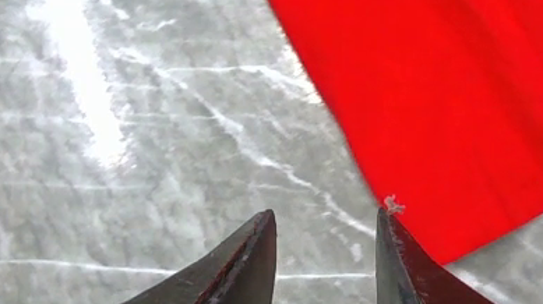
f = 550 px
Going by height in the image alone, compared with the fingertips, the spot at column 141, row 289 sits lower.
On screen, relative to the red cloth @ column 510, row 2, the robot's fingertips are lower.
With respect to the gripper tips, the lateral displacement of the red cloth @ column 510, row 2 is 9 cm to the right.
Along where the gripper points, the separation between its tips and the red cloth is 17 cm.
